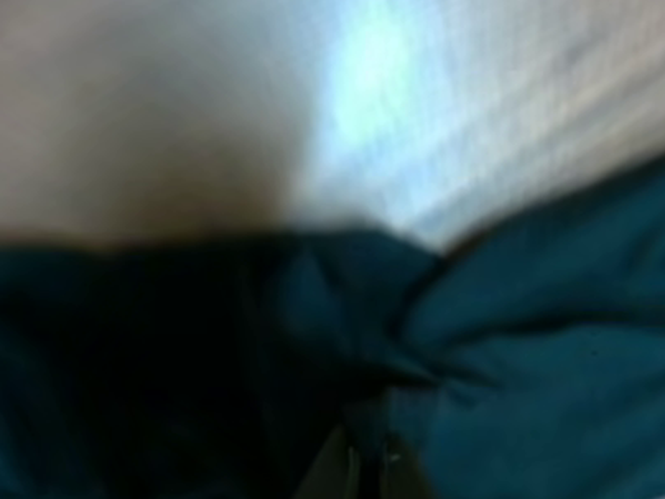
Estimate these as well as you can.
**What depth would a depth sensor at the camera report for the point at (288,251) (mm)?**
around 229 millimeters

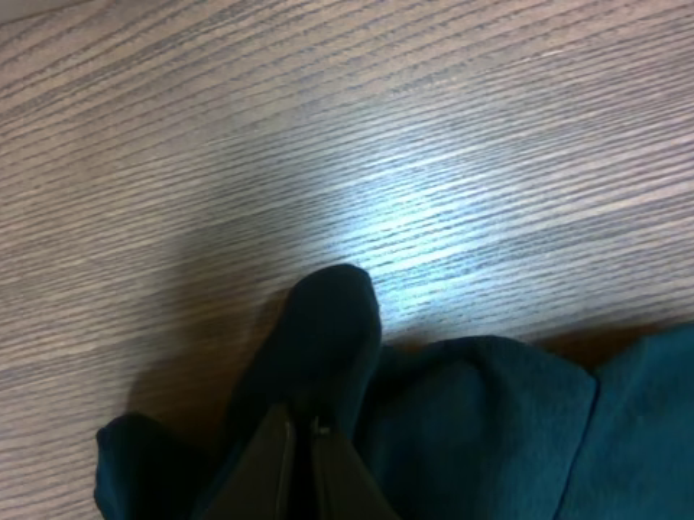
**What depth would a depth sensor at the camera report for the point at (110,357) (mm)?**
around 215 millimeters

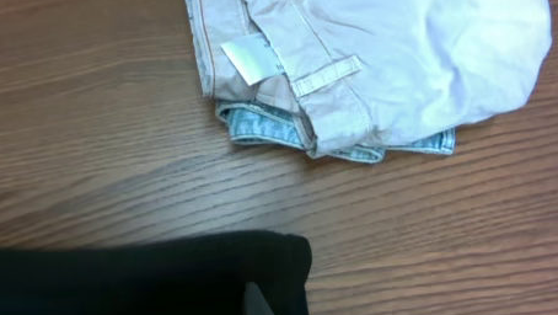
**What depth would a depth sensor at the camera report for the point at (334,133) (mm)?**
around 287 millimeters

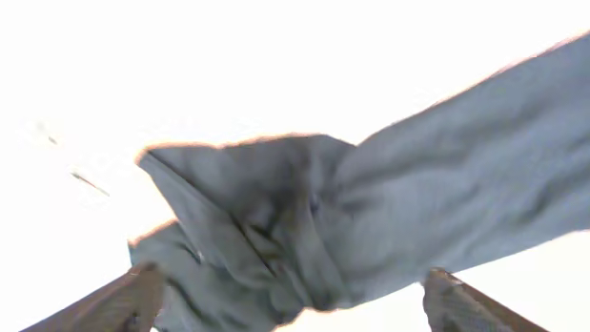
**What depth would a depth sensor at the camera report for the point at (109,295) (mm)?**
around 69 millimeters

